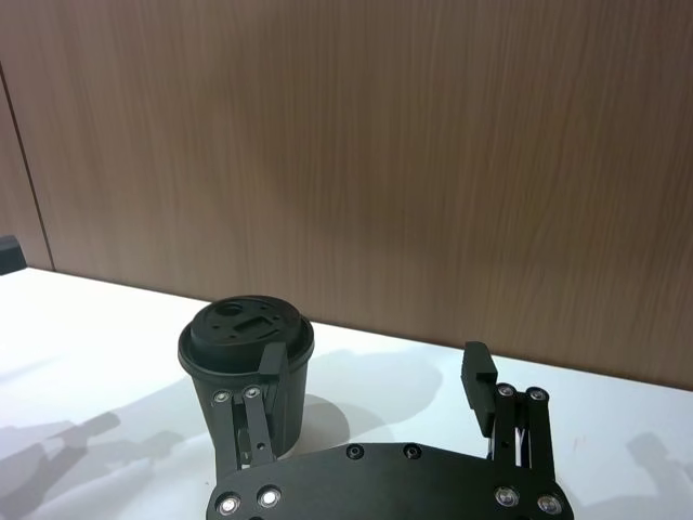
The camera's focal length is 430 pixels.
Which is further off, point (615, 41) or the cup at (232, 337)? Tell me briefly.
Point (615, 41) is further.

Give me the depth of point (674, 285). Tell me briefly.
It's roughly 14.1 inches from the lens.

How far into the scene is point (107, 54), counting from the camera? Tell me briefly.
Estimated at 17.9 inches.

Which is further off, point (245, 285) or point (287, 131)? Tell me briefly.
Point (245, 285), by depth.

